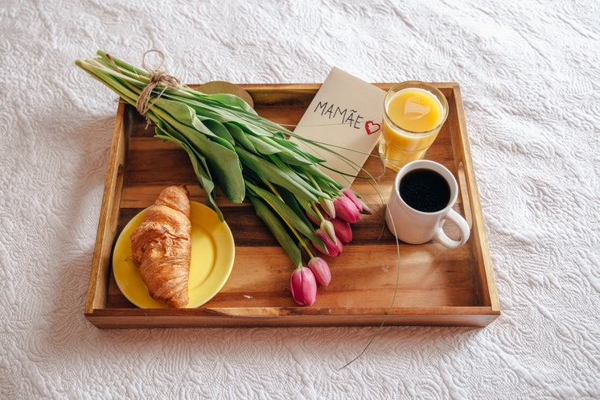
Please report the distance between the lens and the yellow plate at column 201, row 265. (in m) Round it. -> The yellow plate at column 201, row 265 sits about 0.81 m away.
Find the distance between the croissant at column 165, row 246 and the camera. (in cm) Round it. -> Maybe 78 cm.
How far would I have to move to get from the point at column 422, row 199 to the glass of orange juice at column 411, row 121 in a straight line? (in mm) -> Somewhere around 109 mm.
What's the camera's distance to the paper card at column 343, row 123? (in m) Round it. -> I'd say 0.89 m.
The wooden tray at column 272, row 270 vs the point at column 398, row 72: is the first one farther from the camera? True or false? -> False
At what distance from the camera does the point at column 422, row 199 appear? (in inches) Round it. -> 31 in.
